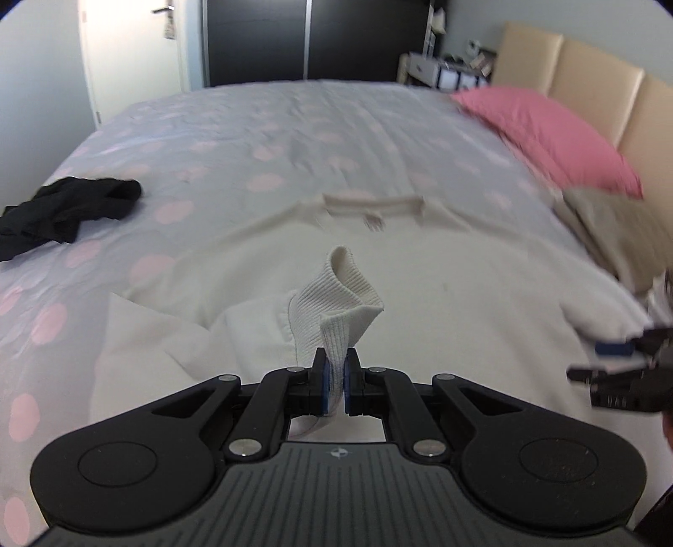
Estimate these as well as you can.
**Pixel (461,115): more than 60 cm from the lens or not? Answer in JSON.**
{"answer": true}

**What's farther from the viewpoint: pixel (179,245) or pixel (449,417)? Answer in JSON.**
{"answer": "pixel (179,245)"}

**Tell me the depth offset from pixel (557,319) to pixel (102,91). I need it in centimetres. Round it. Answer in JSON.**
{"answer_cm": 111}

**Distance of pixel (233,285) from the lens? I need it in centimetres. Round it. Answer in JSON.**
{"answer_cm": 38}

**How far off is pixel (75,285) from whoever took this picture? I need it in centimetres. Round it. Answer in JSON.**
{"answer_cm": 35}

